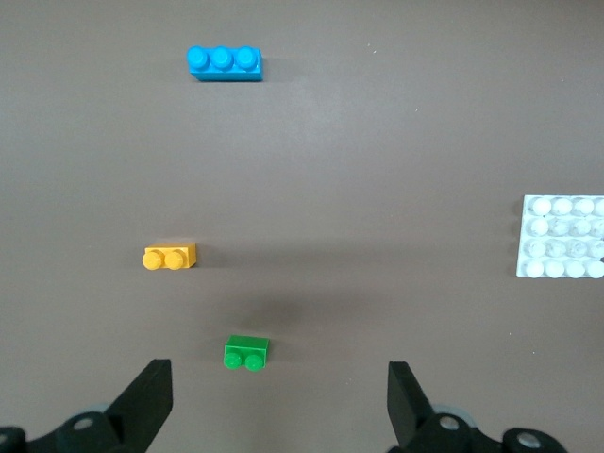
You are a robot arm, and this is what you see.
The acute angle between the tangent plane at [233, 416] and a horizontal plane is 0°.
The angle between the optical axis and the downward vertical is 8°.
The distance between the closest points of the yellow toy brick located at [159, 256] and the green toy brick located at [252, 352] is 5 inches.
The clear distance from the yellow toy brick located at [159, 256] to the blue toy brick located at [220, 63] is 9 inches.
